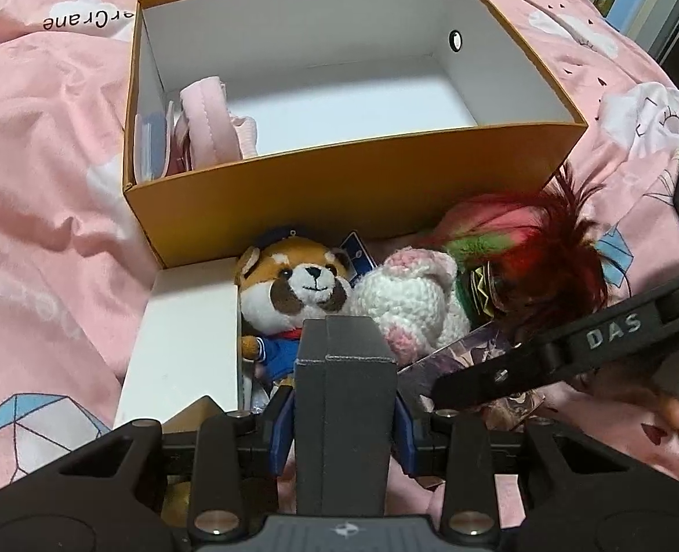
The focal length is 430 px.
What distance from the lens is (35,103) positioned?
245mm

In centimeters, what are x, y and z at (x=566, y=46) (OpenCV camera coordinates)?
(33.0, -34.2, 50.9)

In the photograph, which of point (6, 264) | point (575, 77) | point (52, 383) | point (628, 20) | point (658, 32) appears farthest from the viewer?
point (628, 20)

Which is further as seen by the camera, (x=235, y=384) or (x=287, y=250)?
(x=287, y=250)

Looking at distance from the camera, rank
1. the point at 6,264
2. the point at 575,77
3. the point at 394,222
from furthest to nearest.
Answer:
the point at 575,77 > the point at 394,222 > the point at 6,264

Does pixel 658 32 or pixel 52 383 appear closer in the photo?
pixel 52 383

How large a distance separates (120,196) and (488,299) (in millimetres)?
246

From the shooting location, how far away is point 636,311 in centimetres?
12.8

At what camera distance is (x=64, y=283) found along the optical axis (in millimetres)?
238

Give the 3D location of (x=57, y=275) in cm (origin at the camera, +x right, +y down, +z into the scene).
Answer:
(-18.1, -0.3, 23.6)

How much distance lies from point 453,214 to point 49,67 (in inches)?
15.97

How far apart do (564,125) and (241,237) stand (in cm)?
22.6

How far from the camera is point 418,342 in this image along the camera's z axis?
0.675ft

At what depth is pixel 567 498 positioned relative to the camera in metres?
0.059

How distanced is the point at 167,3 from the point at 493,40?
280 mm

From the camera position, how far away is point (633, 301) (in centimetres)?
12.9

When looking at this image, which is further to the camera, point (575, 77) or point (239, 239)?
point (575, 77)

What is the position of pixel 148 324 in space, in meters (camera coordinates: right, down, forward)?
(-0.108, 0.026, 0.227)

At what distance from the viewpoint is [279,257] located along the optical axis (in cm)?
25.6

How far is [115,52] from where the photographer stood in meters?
0.373

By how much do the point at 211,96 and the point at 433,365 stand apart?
0.189 meters

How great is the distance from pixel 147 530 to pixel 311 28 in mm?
413

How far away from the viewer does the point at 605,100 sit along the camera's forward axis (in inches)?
15.09
